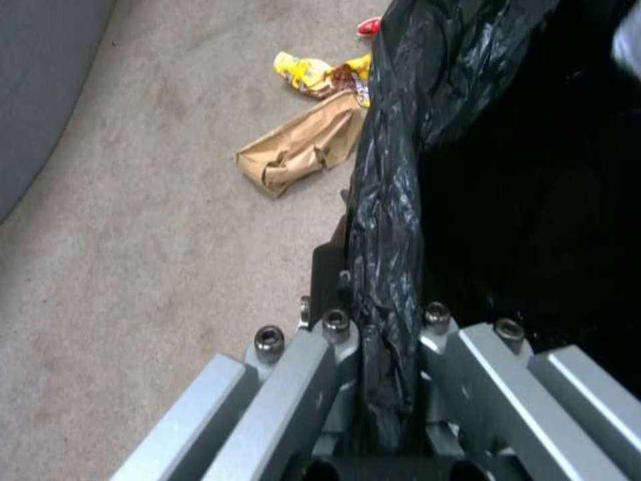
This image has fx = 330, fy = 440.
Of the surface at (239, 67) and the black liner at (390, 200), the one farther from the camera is the surface at (239, 67).
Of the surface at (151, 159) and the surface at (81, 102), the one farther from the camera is the surface at (81, 102).
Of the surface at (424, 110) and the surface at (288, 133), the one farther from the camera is the surface at (288, 133).
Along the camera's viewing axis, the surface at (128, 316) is 44 centimeters out.
